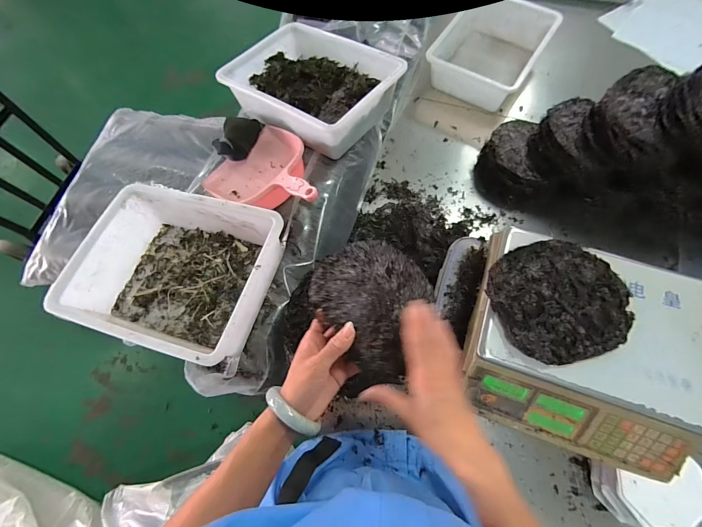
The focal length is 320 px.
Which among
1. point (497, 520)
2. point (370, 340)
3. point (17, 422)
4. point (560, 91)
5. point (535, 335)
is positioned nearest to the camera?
point (497, 520)

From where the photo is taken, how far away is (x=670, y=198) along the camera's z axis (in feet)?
2.465

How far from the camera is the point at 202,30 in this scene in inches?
83.84

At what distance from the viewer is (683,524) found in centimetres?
55.2

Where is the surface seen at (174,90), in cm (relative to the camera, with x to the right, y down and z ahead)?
(-100.6, -98.5, 184.6)

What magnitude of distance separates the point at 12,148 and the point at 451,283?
1.601 m

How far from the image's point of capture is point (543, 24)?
38.50 inches

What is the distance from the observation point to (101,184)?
125.8cm

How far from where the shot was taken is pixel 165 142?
1376mm

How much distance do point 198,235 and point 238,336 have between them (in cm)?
28.2

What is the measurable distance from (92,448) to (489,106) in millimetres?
1918

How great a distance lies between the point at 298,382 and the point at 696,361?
56.7cm

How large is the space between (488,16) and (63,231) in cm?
165.1

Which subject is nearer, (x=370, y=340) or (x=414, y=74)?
(x=370, y=340)

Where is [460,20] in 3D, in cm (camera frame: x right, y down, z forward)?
(33.2, -73.6, 98.0)

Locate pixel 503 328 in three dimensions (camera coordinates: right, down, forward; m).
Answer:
(0.231, 0.098, 0.488)

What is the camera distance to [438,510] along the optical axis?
270 mm

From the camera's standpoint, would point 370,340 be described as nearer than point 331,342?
No

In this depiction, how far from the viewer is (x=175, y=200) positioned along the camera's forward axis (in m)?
0.661

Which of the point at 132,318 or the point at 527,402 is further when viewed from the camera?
the point at 132,318

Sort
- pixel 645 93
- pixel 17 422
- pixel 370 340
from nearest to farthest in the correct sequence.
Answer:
pixel 370 340
pixel 645 93
pixel 17 422

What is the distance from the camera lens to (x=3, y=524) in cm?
110.0

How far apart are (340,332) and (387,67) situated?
25.93 inches
